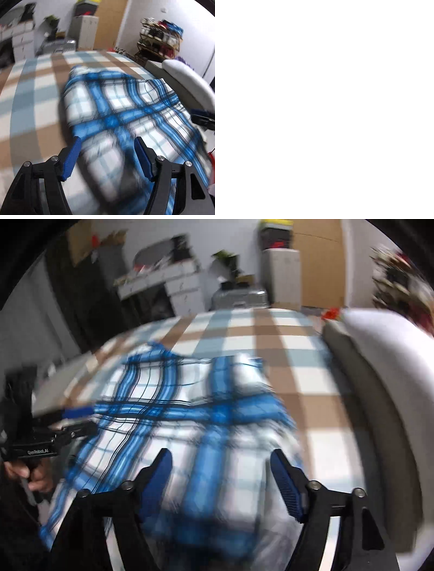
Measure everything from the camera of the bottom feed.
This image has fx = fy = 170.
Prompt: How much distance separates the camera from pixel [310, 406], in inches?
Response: about 7.2 in

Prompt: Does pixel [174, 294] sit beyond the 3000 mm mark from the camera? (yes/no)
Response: no

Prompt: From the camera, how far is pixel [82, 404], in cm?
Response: about 28.4 cm

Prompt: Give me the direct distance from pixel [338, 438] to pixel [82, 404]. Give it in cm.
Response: about 46.2 cm

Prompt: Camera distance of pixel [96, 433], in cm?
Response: about 15.4 cm

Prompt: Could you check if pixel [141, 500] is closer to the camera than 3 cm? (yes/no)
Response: no

